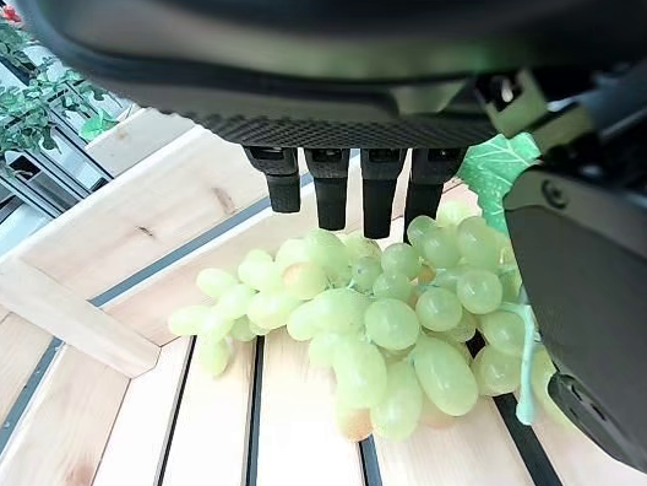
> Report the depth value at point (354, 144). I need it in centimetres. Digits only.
7.8
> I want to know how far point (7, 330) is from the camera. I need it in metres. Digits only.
0.263
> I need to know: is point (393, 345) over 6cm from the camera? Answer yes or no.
Yes.
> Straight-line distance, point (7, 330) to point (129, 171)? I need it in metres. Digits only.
0.136
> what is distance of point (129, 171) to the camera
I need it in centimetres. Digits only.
26.0
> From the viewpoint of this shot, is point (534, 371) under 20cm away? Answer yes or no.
Yes.
